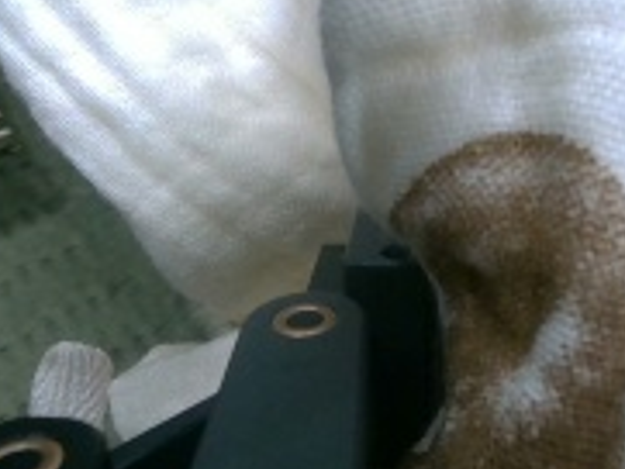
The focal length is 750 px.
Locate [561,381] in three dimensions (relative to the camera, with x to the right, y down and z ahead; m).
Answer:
(0.022, 0.013, 0.064)

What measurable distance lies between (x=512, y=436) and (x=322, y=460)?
1.9 cm

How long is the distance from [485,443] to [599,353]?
0.013 metres

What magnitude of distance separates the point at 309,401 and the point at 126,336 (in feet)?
0.854

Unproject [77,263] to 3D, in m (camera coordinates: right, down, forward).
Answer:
(-0.094, 0.012, 0.334)

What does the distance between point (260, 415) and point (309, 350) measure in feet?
0.033

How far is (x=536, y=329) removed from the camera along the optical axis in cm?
6.6

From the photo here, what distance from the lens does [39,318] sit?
0.319 metres

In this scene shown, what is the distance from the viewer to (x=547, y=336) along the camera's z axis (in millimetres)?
65

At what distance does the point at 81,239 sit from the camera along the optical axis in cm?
34.1

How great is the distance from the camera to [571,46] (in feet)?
0.211

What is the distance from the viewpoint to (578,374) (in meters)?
0.064

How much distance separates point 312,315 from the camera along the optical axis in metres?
0.080

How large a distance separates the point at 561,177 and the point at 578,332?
1.4cm

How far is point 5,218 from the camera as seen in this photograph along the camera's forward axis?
347 millimetres

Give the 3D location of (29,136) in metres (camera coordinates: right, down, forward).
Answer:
(-0.121, -0.044, 0.358)

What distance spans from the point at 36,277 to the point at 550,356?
0.295 m

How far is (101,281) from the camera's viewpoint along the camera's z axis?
329 millimetres
